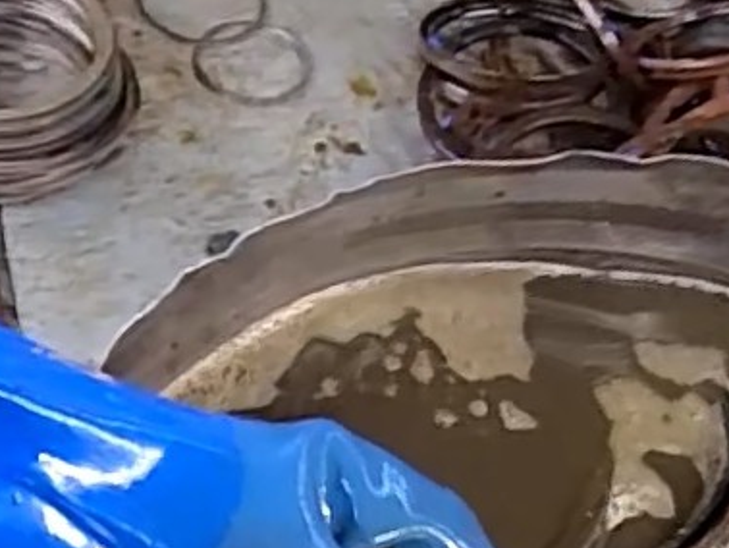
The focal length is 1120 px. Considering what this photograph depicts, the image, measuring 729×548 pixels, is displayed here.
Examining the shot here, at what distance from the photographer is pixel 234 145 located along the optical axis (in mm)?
1010

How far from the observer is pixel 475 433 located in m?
0.55

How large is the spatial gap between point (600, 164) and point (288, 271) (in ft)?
0.52

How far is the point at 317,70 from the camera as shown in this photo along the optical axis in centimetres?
109.3

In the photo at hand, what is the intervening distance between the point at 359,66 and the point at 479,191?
589 millimetres

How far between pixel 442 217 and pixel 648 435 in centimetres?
14.9

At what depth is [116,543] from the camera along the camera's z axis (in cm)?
31.1

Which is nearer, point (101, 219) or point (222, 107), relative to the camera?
point (101, 219)

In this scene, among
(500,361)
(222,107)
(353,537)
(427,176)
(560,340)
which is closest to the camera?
(353,537)

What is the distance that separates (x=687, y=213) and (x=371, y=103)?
54.0 centimetres

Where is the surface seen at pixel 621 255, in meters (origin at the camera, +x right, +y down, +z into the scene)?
(0.136, -0.009, 0.612)

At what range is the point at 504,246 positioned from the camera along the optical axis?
0.60m

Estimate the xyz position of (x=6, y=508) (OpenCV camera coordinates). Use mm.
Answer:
(-102, 67, 307)

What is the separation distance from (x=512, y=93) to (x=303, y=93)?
0.636 ft

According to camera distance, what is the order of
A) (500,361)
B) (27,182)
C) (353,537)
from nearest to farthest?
(353,537) < (500,361) < (27,182)

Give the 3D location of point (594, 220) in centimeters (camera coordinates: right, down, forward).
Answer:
(11.8, -2.7, 59.3)

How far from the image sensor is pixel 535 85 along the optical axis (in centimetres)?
104.9

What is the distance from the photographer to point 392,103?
109.1cm

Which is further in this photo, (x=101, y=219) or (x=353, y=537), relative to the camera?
(x=101, y=219)

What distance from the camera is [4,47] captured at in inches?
39.06

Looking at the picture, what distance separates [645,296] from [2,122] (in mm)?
495

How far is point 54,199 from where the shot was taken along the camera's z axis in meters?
0.90

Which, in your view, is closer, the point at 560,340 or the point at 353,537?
the point at 353,537
